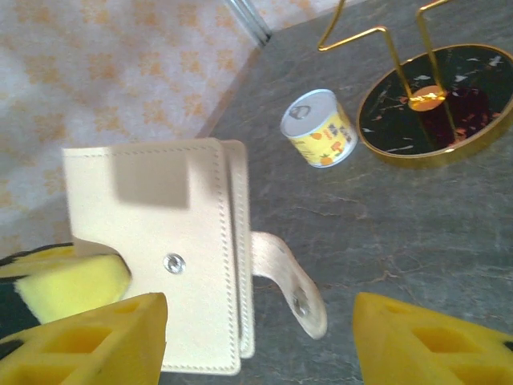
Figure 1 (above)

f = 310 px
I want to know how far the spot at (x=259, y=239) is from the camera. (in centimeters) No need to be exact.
Close to 14 cm.

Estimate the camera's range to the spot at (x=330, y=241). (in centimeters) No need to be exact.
The spot at (x=330, y=241) sits about 33 cm away.

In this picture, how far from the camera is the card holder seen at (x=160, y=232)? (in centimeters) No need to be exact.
Its depth is about 13 cm.

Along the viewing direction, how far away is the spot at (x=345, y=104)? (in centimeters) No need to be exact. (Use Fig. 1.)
It's roughly 44 cm from the lens.

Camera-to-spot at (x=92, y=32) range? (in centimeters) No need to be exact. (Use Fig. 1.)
56 cm or so.

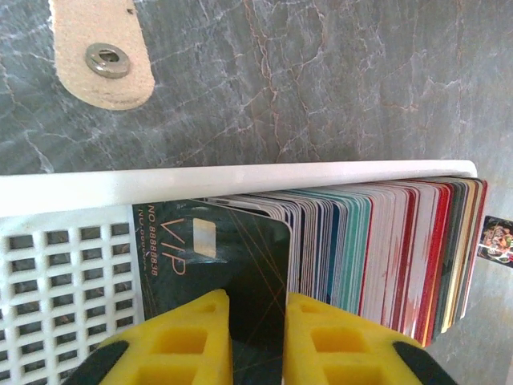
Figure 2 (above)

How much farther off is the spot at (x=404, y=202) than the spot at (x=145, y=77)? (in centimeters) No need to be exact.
Around 4 cm deeper.

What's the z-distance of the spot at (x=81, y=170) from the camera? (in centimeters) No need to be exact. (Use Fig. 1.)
13 cm.

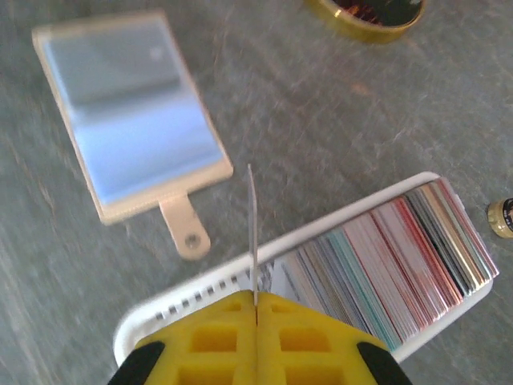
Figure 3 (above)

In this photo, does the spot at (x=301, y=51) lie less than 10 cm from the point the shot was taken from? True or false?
False.

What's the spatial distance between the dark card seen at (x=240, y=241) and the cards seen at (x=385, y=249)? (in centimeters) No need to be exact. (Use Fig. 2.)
Looks like 6 cm.

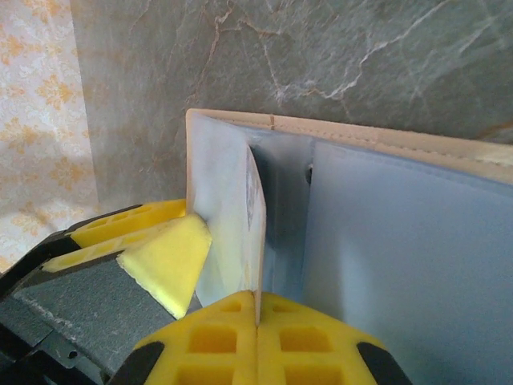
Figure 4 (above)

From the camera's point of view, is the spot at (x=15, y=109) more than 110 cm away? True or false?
False.

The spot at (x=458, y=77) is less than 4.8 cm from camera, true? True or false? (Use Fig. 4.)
False.

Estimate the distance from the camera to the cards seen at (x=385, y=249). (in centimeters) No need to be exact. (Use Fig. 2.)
Estimated at 12 cm.

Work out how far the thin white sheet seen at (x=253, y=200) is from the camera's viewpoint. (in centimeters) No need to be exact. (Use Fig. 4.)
It's about 10 cm away.

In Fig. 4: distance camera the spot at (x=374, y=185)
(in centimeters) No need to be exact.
Around 8 cm.

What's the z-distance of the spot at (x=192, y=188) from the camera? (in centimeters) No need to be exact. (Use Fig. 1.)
About 13 cm.

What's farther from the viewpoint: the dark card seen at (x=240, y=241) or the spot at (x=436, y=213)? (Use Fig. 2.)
The spot at (x=436, y=213) is more distant.

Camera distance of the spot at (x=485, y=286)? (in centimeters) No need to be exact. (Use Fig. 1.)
Roughly 23 cm.

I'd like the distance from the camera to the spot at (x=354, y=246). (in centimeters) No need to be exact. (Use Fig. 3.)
21 cm, roughly.

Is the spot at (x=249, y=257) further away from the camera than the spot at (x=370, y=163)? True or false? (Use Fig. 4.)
True.

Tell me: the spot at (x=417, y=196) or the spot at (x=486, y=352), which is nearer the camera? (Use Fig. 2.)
Pretty sure it's the spot at (x=417, y=196).

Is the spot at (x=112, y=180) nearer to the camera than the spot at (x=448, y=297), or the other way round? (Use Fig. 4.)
The spot at (x=448, y=297).

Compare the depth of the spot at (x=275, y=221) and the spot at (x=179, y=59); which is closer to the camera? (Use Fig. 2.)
The closer one is the spot at (x=275, y=221).

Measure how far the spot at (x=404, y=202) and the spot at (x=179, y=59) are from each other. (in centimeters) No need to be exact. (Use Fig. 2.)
That's roughly 10 cm.

